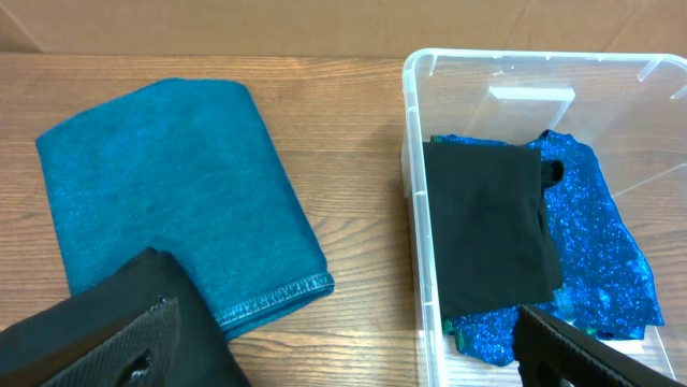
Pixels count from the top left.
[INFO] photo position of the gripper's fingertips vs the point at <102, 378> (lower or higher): Higher.
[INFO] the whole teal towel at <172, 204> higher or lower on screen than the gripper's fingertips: Higher.
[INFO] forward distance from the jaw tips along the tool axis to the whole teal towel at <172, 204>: 0.231 m.
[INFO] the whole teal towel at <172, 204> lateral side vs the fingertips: Left.
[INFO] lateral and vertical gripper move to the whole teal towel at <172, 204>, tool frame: Left 0.170 m; down 0.087 m.
